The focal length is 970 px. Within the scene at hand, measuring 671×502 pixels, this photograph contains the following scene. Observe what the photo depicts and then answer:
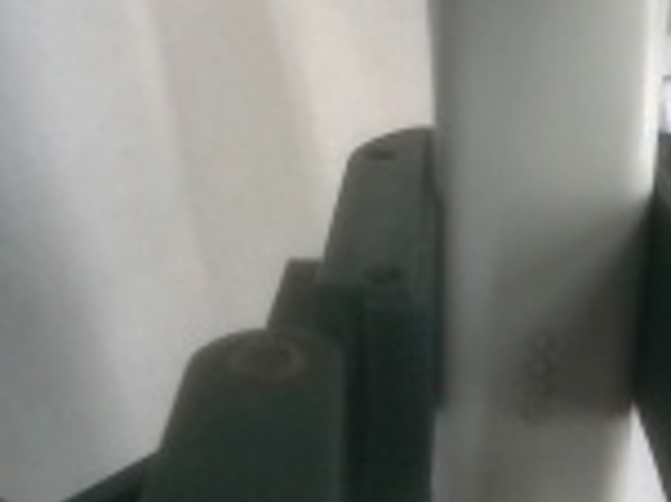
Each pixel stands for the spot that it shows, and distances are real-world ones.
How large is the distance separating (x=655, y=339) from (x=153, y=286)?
0.245 ft

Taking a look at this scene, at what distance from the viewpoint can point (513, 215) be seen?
0.084 metres

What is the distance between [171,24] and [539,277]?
0.081 meters

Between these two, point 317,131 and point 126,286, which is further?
point 317,131

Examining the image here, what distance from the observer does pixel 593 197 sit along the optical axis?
0.082 metres

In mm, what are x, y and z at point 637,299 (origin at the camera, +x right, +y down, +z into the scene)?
(28, 4, 87)

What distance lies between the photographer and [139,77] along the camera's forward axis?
0.455 feet

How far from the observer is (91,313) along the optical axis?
0.128 meters

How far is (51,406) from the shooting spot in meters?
0.122

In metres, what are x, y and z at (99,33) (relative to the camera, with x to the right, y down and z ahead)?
(-0.032, -0.030, 0.133)

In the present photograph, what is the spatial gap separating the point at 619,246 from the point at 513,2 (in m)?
0.024

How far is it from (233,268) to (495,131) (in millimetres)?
77

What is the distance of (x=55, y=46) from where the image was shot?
127 mm

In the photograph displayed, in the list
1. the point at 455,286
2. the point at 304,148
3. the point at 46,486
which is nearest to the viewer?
the point at 455,286

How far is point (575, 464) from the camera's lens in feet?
0.306

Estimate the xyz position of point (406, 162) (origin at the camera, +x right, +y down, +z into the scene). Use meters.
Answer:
(0.008, -0.009, 0.098)

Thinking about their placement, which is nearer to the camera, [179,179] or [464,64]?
[464,64]

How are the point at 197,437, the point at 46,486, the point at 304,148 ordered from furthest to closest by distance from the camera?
the point at 304,148, the point at 46,486, the point at 197,437

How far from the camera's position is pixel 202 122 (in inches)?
5.82

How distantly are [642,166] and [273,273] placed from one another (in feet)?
0.279

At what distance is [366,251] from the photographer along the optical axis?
81 mm

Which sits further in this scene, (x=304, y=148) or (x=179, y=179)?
(x=304, y=148)

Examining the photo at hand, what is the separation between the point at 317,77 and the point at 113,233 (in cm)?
5.7
